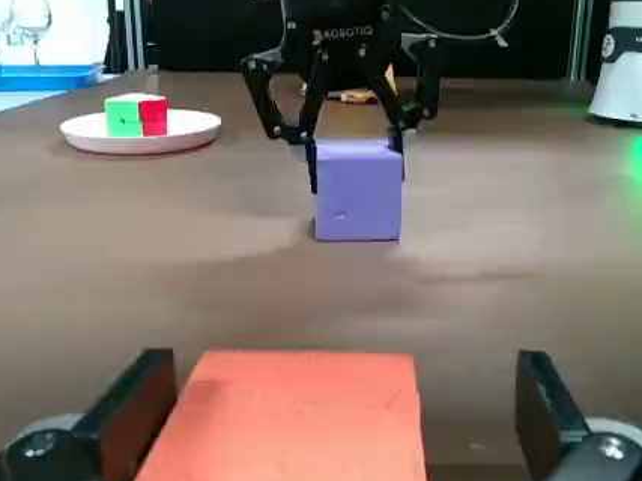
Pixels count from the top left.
From this vantage point, how far off is the orange block seen at (x=299, y=433), in centimetres? Digits only.
Answer:
13.5
How far are you from the purple block seen at (x=358, y=188)? Measure from the fingertips. (Unit: centimetres) Digits only.
Answer:
25.0
Report the horizontal and vertical correction that brings the gripper in line with the orange block seen at (x=299, y=433). (Unit: centimetres) Digits only. Positive means right and up.
Answer:
[-1.0, -0.8]
